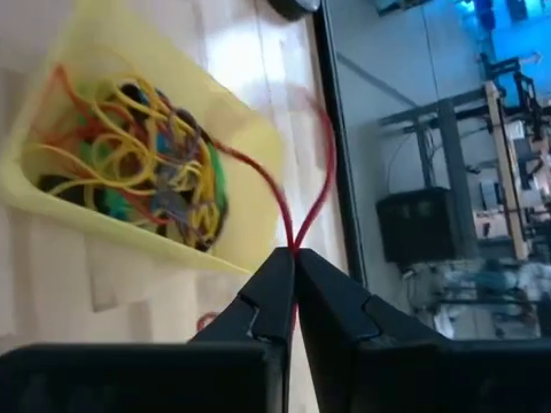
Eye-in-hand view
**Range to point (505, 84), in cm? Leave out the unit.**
313.4

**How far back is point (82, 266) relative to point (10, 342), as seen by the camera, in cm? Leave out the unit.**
3.7

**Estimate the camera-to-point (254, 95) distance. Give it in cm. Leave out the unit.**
41.3

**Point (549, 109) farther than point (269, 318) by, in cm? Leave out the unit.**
345.2

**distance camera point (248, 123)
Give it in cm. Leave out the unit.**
36.5

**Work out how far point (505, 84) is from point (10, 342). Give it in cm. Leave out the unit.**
375.0

